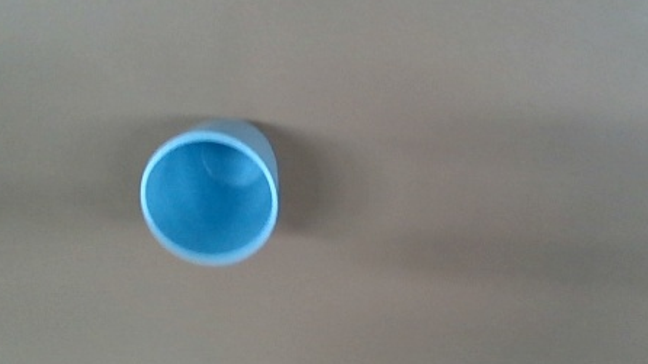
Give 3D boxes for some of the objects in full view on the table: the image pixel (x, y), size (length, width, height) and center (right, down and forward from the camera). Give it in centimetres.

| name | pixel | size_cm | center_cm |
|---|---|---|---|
| blue plastic cup | [209, 195] | [8.2, 7.8, 10.2] | [-6.6, -0.5, 37.7] |

